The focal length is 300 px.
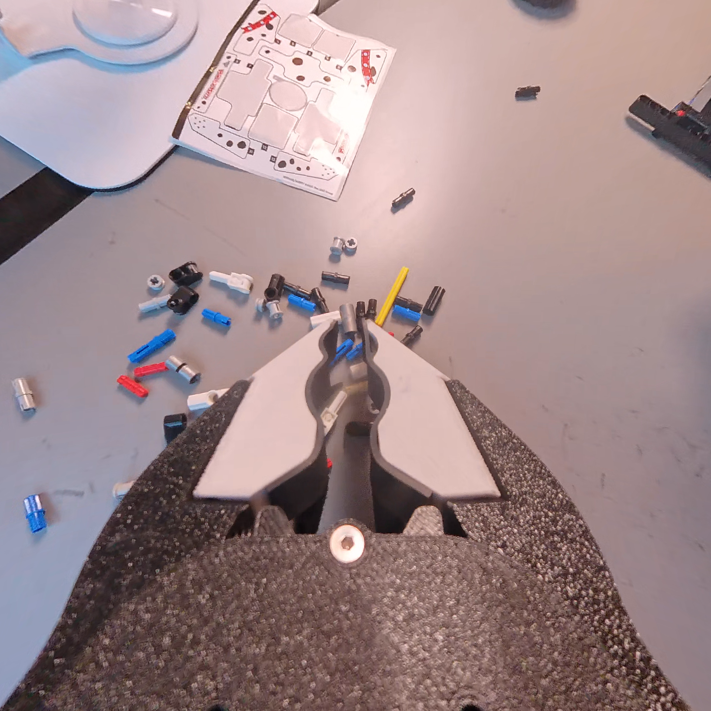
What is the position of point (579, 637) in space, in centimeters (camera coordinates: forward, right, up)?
(4.2, 3.2, -4.0)

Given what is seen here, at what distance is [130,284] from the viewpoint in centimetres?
16.3

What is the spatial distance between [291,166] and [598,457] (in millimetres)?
243

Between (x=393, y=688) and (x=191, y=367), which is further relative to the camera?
(x=191, y=367)

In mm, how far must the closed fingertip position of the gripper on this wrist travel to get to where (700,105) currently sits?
304

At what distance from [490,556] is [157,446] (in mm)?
154

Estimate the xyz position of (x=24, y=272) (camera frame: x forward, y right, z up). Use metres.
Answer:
(0.159, -0.177, 0.044)

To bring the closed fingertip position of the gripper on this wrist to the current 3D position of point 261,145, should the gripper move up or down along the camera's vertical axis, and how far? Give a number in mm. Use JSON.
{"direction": "up", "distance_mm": 114}

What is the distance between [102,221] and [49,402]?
0.334 feet

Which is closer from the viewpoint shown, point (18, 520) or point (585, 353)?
point (18, 520)

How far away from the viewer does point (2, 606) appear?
12.7 cm

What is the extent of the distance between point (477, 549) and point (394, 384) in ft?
0.17

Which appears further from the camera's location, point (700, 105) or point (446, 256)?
point (700, 105)

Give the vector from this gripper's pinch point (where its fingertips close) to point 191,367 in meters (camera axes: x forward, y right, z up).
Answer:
(-0.003, -0.082, -0.020)

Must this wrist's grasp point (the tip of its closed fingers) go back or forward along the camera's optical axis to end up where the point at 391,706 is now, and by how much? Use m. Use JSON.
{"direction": "back", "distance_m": 0.116}

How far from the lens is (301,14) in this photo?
0.21m

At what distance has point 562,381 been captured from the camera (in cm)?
16.9

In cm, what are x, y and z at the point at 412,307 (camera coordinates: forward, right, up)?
(16.8, 3.2, 2.7)

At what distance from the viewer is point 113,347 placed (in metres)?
0.15

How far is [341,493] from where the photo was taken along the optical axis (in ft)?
0.49

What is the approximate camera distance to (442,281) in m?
0.18

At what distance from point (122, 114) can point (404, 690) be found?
279 millimetres

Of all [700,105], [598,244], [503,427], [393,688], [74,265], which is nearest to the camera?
[393,688]

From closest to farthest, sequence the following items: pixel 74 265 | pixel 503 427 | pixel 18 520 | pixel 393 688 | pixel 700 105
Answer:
pixel 393 688, pixel 503 427, pixel 18 520, pixel 74 265, pixel 700 105

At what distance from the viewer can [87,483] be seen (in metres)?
0.14

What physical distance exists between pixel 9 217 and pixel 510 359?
0.29 m

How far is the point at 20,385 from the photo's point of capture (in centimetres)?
14.2
